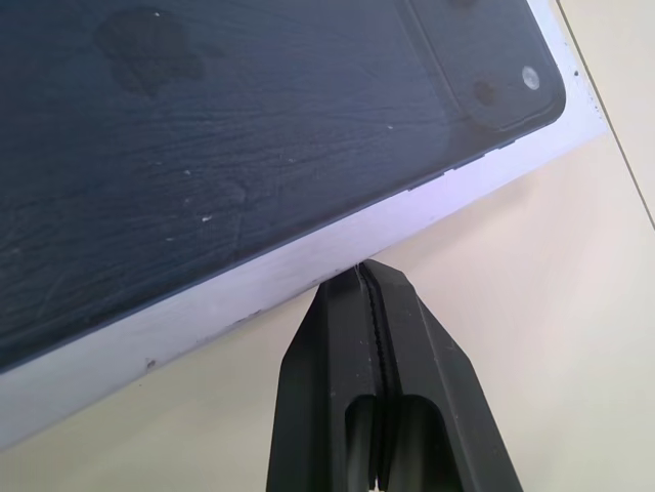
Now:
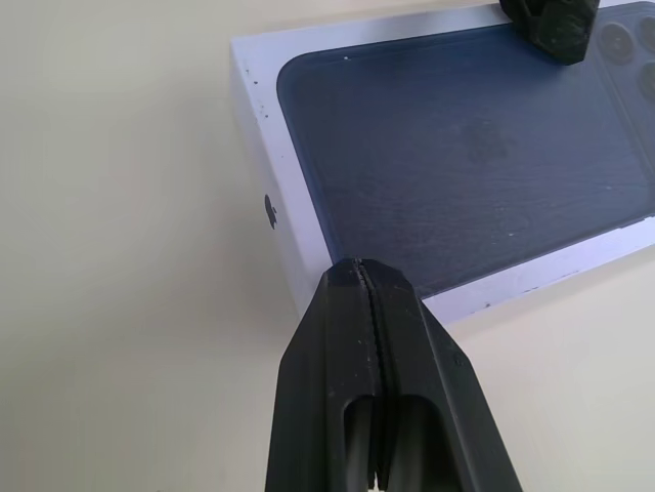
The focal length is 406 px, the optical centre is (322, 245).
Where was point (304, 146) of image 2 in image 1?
out of view
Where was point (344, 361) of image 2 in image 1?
on the gripper
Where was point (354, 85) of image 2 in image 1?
out of view
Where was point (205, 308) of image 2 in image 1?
out of view
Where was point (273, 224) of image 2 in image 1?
out of view
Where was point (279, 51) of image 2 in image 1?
out of view
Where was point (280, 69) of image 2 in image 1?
out of view
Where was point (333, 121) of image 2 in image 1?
out of view
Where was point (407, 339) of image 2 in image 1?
on the gripper
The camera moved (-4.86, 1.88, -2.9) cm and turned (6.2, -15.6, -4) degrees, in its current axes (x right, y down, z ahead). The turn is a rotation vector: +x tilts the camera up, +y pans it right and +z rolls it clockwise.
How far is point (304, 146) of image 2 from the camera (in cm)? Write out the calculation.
Same point in image 1: out of view, so can't triangulate
Depth by eye: about 10.1 cm
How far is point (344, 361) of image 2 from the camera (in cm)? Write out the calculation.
Same point in image 1: it moves with the camera, so can't triangulate
Depth by eye: about 6.1 cm
